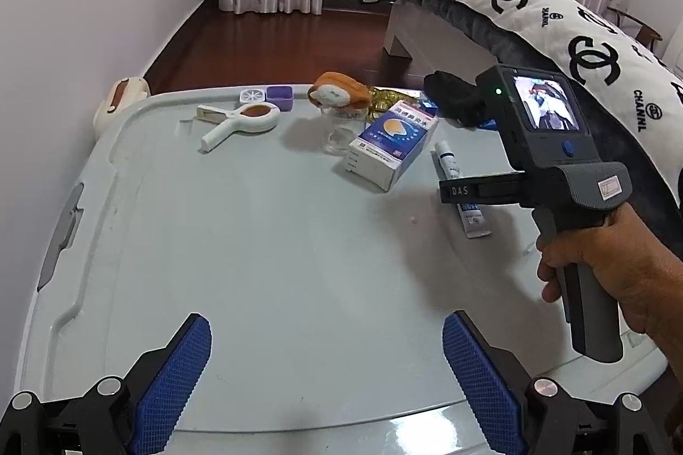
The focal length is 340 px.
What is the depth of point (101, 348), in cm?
19.5
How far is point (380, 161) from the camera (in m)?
0.304
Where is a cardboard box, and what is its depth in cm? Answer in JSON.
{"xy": [386, 148], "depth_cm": 31.5}
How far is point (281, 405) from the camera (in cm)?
19.3
